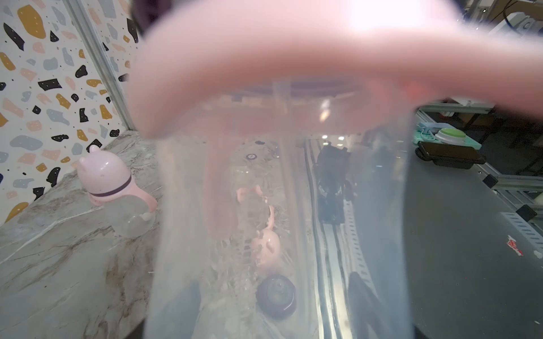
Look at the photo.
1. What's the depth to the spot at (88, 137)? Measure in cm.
63.8
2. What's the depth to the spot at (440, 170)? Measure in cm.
62.2
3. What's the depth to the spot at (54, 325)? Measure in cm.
29.9
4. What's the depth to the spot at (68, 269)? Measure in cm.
36.3
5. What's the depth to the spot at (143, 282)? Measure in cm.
34.9
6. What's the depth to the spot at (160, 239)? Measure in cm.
42.2
